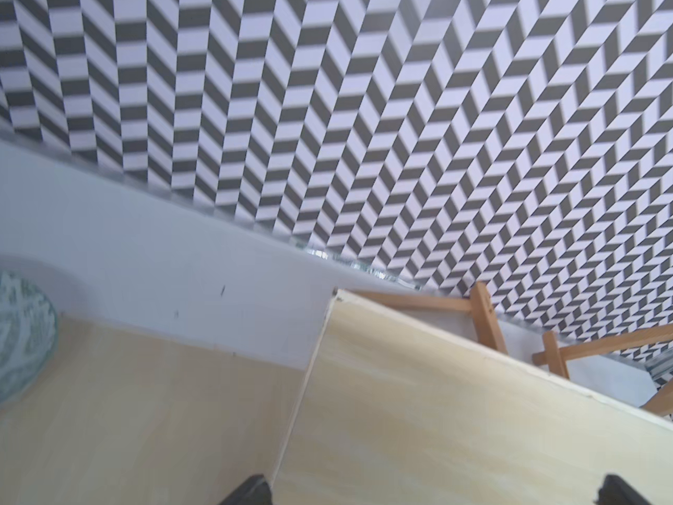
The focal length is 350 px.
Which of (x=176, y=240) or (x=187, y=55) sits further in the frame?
(x=176, y=240)

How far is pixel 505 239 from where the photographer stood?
0.500m

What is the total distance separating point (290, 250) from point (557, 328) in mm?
525

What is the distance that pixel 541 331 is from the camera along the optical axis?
2.048ft

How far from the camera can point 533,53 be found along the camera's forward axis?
343 millimetres

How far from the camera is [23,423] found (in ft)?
1.028

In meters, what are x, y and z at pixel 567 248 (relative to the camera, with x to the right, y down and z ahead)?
(0.364, -0.007, 0.494)

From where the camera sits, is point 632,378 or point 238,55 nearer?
point 238,55

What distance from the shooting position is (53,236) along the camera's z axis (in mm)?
431

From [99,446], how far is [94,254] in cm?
19.4

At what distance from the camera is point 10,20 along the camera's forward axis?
407mm

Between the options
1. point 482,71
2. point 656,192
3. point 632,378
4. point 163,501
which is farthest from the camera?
point 632,378

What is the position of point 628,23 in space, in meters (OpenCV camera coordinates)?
(0.287, -0.213, 0.308)

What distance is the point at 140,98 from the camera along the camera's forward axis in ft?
1.448

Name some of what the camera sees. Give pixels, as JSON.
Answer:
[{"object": "easel", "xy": [646, 336]}]

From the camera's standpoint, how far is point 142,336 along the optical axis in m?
0.384

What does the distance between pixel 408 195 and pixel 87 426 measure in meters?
0.392

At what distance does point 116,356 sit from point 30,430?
0.233ft
